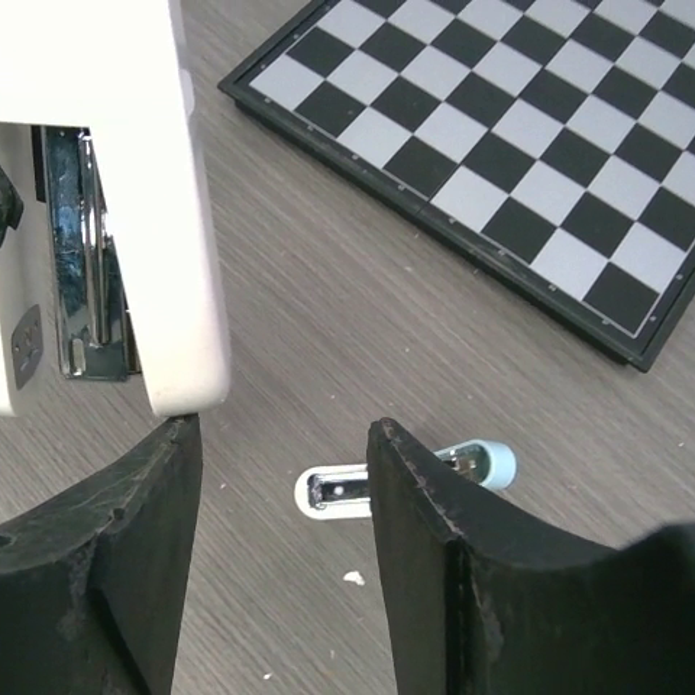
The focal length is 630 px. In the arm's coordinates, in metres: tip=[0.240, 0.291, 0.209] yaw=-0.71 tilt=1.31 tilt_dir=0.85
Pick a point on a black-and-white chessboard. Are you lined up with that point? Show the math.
Black-and-white chessboard: pixel (565, 129)
Going straight down, the gripper lands at: (270, 546)
Gap right in the picture ≈ 0.187 m
Gap up in the picture ≈ 0.256 m
Picture right, in the arm's axes = (cos(yaw), sin(yaw)) = (cos(-0.71), sin(-0.71)) = (0.758, -0.652)
Picture up, in the arm's axes = (-sin(yaw), cos(yaw)) = (0.652, 0.758)
Move = gap right × picture right + gap up × picture up = 0.187 × (0.758, -0.652) + 0.256 × (0.652, 0.758) = (0.309, 0.072) m
New position = tip + move = (0.240, 0.291) + (0.309, 0.072) = (0.549, 0.363) m
Distance to move = √(0.309² + 0.072²) = 0.317 m
Lined up (within 0.02 m)? 0.317 ≥ 0.02, so no
